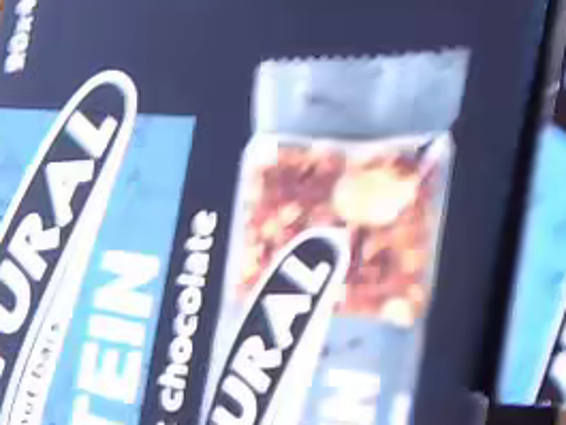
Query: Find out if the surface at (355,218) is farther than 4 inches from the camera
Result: yes
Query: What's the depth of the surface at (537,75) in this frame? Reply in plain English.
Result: The range from the camera to the surface at (537,75) is 5.8 inches.
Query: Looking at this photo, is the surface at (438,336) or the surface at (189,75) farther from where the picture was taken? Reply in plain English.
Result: When the surface at (438,336) and the surface at (189,75) are compared by camera distance, the farther is the surface at (189,75).
